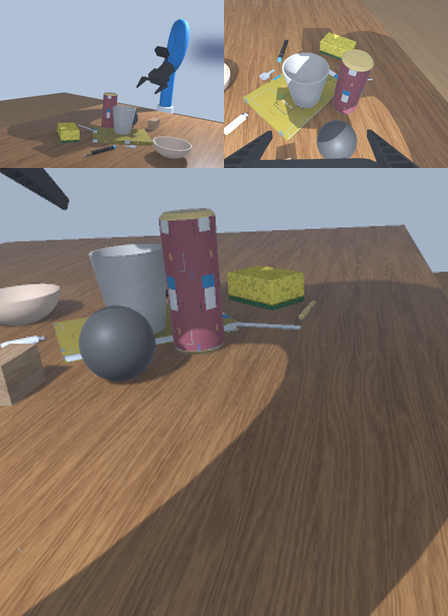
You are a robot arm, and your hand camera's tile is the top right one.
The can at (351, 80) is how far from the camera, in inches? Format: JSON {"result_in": 10.3}
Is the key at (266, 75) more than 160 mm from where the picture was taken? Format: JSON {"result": true}
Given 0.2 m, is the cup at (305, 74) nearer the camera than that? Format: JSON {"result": false}
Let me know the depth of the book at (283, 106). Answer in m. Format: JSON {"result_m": 0.324}
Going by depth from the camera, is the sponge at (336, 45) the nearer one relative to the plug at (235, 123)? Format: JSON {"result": false}
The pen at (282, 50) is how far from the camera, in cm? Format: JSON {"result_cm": 43.7}
